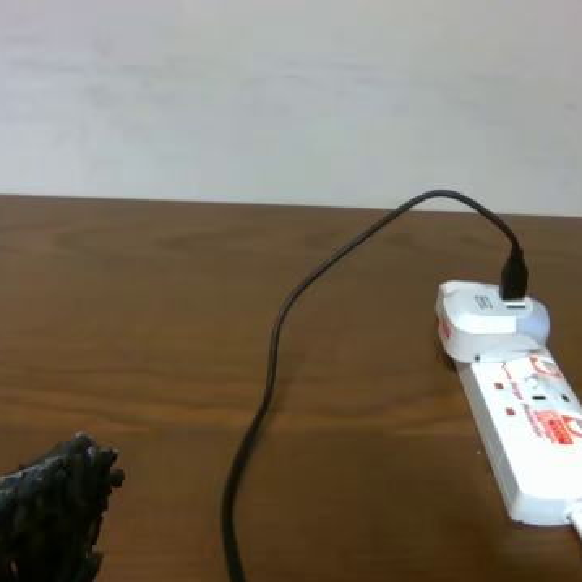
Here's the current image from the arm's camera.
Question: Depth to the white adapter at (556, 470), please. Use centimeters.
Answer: 27

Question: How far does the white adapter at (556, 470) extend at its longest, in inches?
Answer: 6

